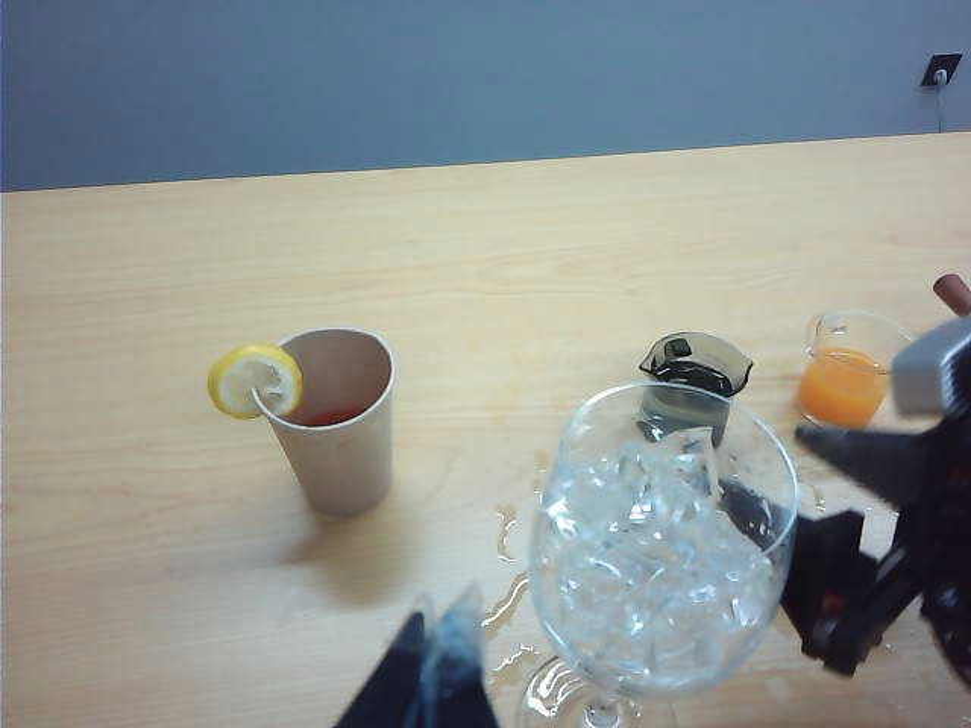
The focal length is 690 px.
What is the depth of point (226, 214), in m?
0.636
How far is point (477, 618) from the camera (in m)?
0.363
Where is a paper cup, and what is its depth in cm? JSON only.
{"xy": [336, 439], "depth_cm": 34.3}
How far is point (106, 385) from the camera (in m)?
0.478
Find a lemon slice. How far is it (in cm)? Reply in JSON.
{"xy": [261, 367], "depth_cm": 35.3}
